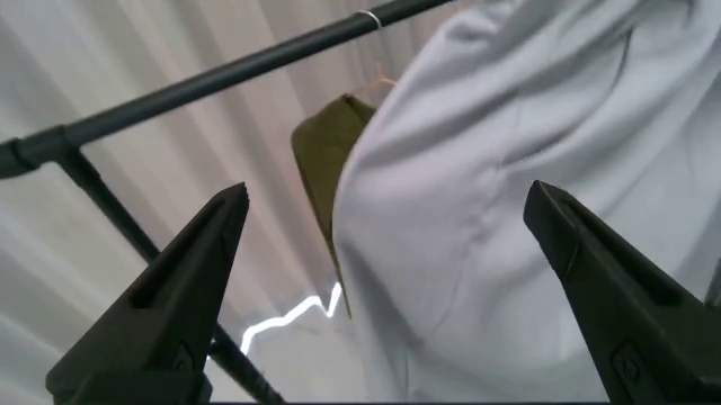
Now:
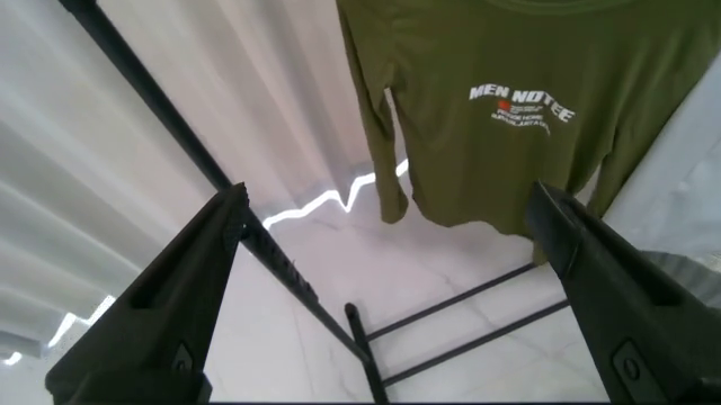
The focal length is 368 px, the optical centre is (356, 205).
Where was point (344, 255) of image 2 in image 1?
[326, 363]
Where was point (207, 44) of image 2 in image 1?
[196, 173]
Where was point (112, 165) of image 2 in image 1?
[100, 284]
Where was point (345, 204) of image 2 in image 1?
[326, 309]
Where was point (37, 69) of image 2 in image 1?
[44, 203]
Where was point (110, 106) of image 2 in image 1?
[105, 231]
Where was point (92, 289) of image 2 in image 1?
out of view
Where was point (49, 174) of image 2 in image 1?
[37, 297]
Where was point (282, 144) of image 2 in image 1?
[263, 255]
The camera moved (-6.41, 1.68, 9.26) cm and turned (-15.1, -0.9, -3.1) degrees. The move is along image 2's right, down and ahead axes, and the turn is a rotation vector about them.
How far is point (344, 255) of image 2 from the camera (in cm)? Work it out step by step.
In image 1: (326, 363)
Lens distortion: small
With the camera's turn undone = (326, 363) rotated by (15.1, 0.9, 3.1) degrees = (328, 256)
Shift in x = 328 - 344 = -16 px
Pixels from centre = 328 - 356 = -28 px
Depth = (focal length * move right - pixels from centre * move ahead) / shift = (368 * (-6.41) - (-28) * 9.26) / (-16) = (-2358.88 - (-259.28)) / (-16) = -2099.6 / (-16) = 131.2 cm
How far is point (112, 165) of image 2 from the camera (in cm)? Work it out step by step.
In image 1: (100, 284)
Lens distortion: small
With the camera's turn undone = (100, 284) rotated by (15.1, 0.9, 3.1) degrees = (111, 172)
Shift in y = 172 - 165 = 7 px, too small to triangulate
Estimated depth: about 108.0 cm
